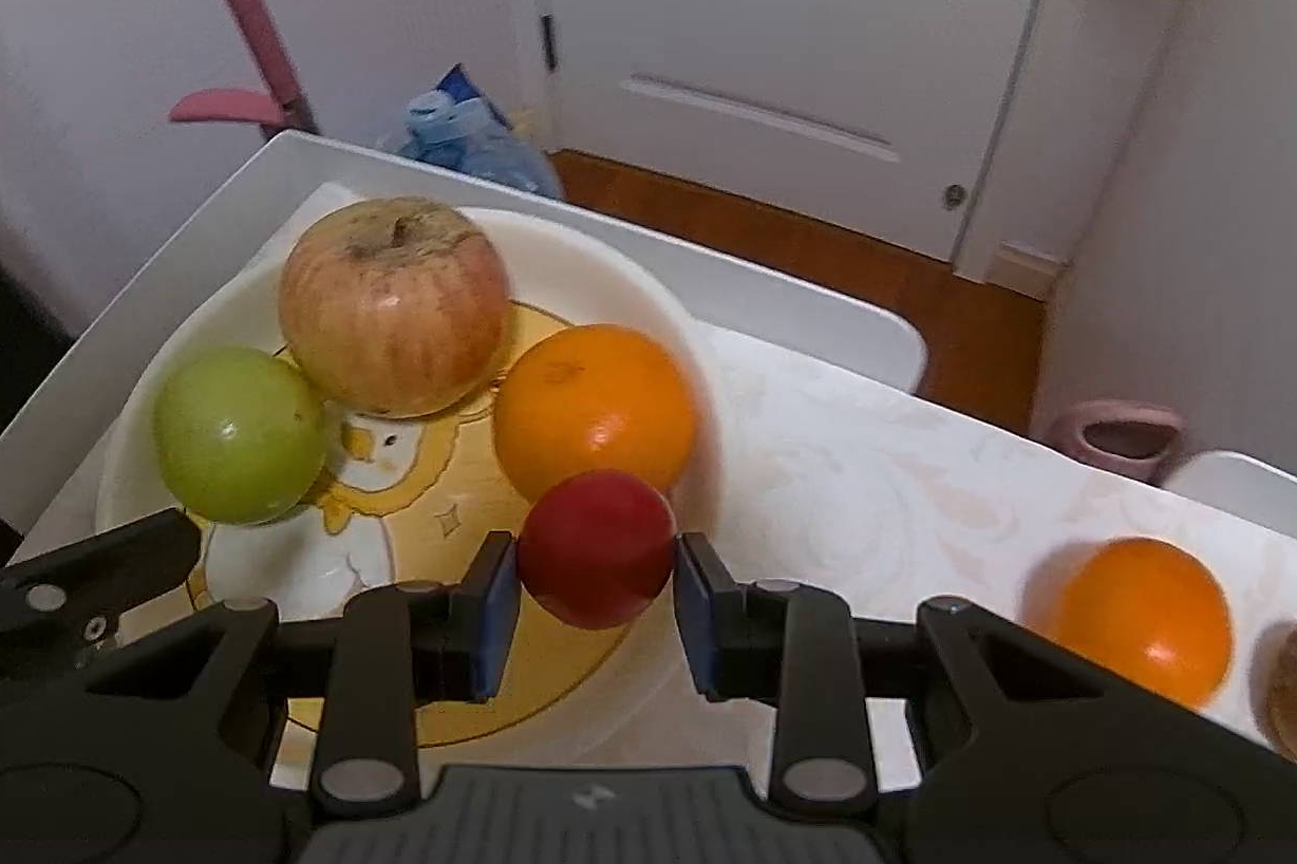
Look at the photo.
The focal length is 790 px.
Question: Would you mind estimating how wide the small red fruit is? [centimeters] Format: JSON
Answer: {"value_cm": 2.7}

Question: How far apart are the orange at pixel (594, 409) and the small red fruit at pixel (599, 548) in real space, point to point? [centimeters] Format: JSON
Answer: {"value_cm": 7.9}

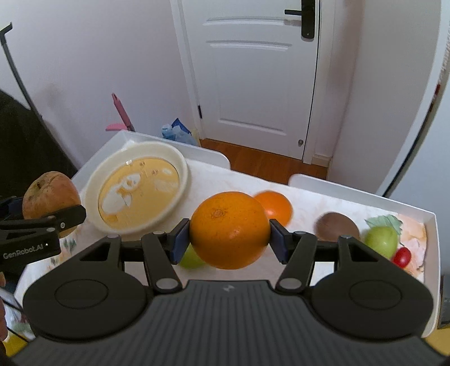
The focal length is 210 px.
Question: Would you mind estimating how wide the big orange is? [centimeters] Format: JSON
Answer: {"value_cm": 4.9}

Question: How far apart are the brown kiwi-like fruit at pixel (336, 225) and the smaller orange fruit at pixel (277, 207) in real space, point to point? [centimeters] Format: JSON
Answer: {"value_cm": 8.4}

